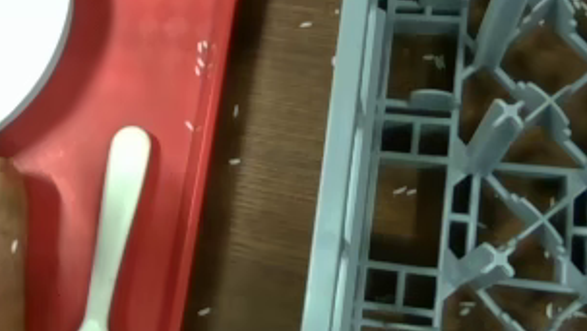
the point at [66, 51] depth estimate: 35.4 cm
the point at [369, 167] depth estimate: 26.6 cm
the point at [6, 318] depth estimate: 30.0 cm
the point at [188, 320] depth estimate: 31.2 cm
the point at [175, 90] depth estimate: 33.9 cm
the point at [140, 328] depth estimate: 31.1 cm
